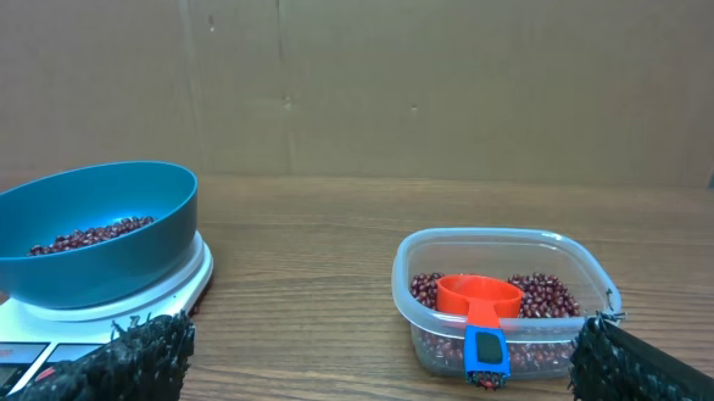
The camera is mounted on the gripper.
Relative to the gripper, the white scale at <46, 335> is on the left.
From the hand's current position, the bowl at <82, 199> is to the left.
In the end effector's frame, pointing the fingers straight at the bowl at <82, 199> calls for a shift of 0.304 m to the left and 0.097 m down.
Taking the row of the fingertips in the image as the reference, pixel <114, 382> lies below it.
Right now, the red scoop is 0.198 m from the gripper tips.
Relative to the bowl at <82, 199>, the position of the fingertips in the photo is lower.
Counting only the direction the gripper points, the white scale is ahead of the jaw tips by 0.155 m.
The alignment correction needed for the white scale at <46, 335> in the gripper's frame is 0.262 m to the left and 0.154 m down.
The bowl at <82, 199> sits 0.389 m from the camera.
